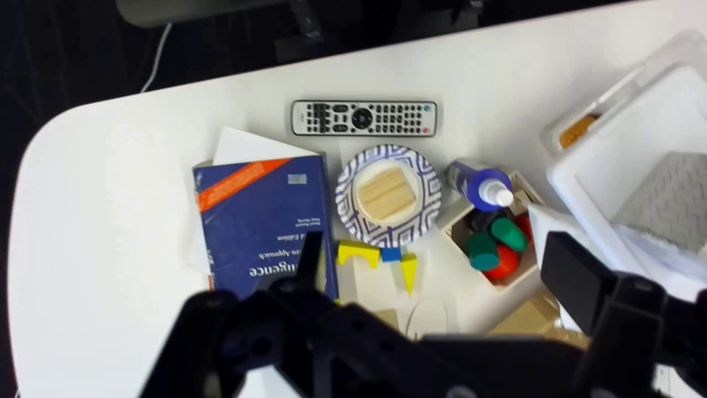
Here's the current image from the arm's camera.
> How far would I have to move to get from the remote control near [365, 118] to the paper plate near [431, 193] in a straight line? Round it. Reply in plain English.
The distance is about 0.14 meters.
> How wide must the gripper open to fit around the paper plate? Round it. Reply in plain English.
Roughly 0.15 meters.
